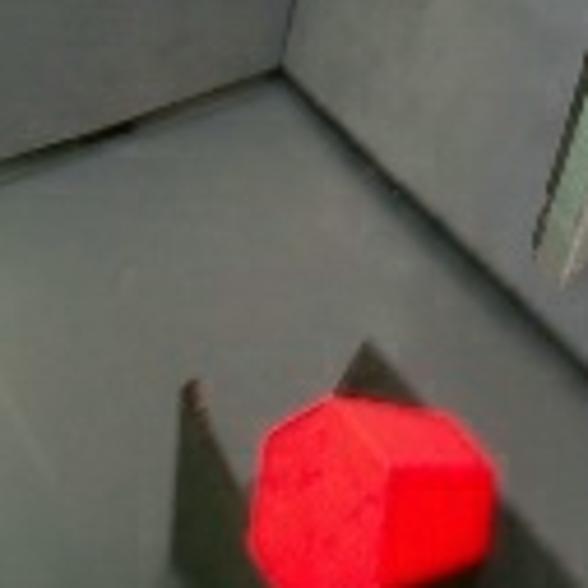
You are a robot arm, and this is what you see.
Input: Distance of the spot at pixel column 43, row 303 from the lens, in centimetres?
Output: 36.7
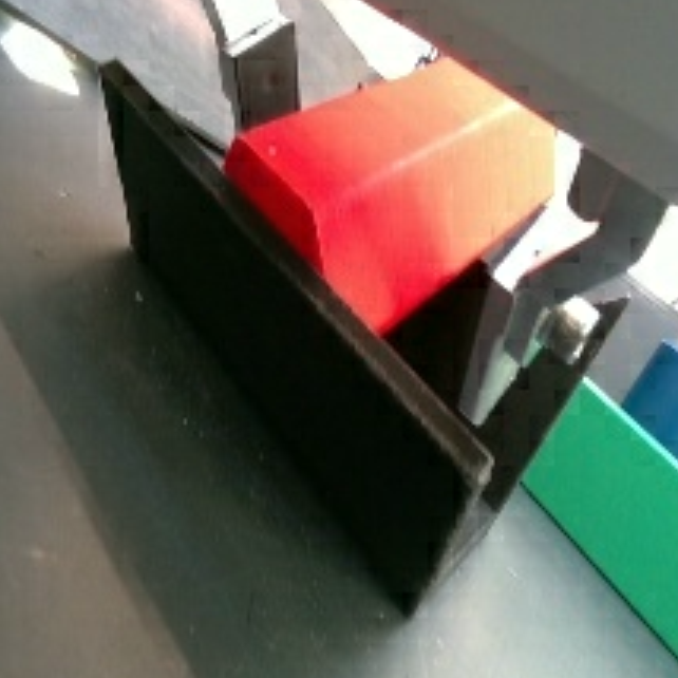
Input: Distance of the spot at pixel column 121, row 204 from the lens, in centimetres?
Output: 18.0
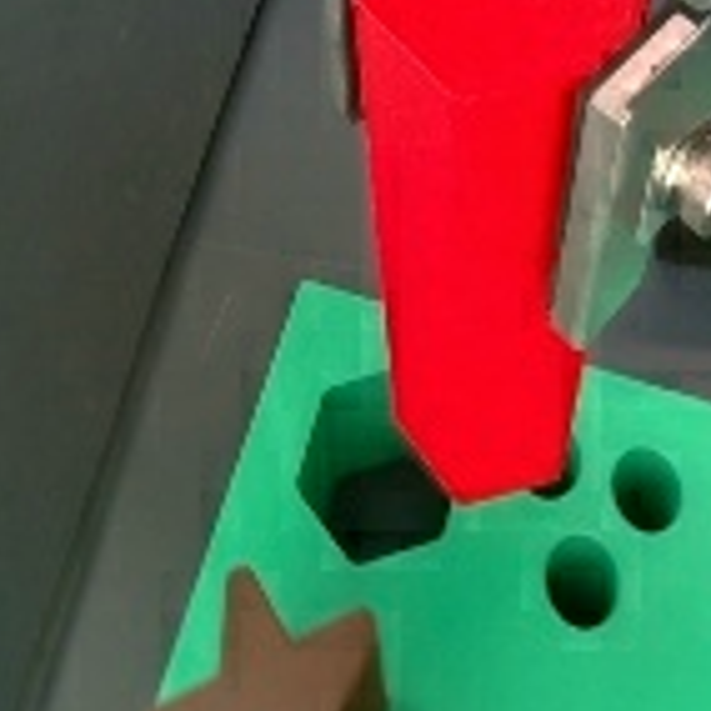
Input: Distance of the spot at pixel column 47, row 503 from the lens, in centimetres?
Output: 28.8
